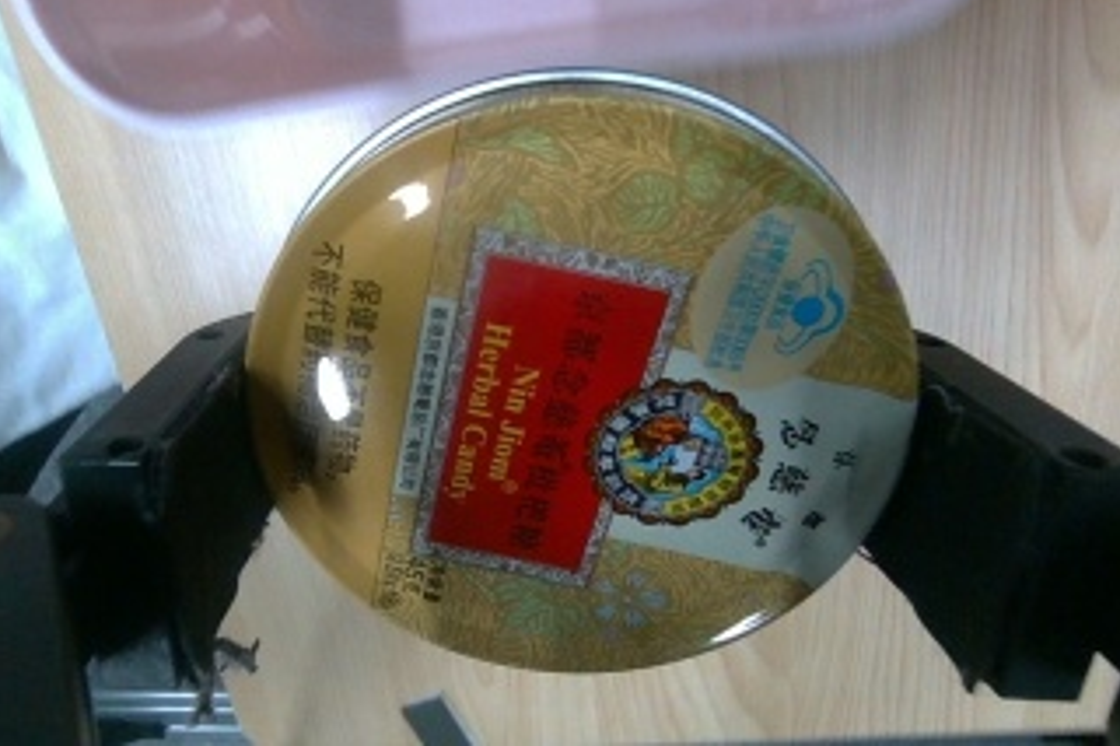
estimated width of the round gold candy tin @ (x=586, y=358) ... 7 centimetres
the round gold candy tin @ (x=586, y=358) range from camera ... 8 centimetres
